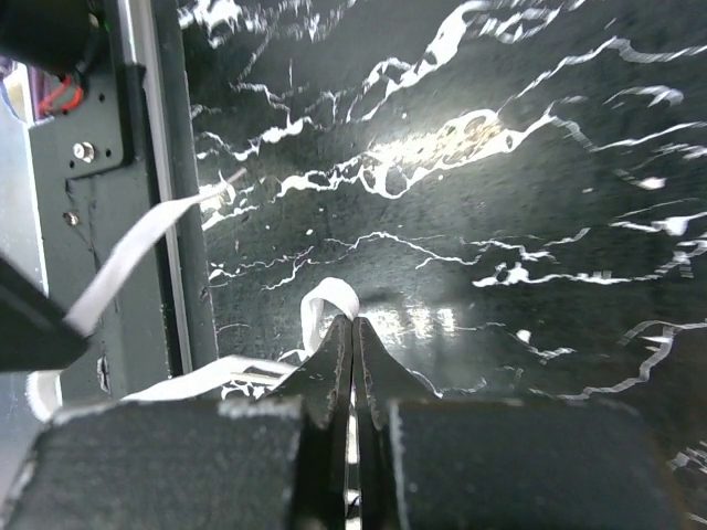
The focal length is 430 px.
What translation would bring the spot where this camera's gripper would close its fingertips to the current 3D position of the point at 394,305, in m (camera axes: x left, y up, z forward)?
(-0.022, 0.000, 0.093)

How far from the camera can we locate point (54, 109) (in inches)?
12.79

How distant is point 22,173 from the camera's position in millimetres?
356

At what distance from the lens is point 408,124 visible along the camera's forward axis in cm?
23.3

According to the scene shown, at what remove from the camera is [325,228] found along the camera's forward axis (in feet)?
0.84

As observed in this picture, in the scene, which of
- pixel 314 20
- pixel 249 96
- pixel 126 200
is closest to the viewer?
pixel 314 20

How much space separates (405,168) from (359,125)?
0.04m

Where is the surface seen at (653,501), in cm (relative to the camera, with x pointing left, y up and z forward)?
(-2.1, -1.6, 3.0)

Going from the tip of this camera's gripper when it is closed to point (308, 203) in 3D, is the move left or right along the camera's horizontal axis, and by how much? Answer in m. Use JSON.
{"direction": "left", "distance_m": 0.028}

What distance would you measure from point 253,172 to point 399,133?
97mm

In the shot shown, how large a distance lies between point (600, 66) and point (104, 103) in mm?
315

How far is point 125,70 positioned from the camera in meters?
0.31

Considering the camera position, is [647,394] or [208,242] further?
[208,242]

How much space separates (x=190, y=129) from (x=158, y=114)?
0.03 m

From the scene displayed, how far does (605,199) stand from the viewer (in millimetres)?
199

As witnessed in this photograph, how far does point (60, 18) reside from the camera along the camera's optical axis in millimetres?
277

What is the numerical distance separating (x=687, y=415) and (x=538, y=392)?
62 millimetres

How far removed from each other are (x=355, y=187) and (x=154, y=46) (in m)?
0.19

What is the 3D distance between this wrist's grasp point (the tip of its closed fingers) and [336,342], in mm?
35

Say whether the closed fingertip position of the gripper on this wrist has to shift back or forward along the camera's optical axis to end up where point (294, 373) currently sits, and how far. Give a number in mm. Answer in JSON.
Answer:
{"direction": "back", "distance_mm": 55}

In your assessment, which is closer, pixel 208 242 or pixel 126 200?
pixel 208 242

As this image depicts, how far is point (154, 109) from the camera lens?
306 mm

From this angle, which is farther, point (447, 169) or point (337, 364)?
point (447, 169)

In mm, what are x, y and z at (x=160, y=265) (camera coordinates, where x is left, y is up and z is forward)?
(141, 3, 309)

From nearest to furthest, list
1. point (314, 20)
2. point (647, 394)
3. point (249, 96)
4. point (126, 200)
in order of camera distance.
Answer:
point (647, 394), point (314, 20), point (249, 96), point (126, 200)

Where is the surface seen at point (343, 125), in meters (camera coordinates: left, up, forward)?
(0.009, 0.083, 0.248)

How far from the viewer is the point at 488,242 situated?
221 mm
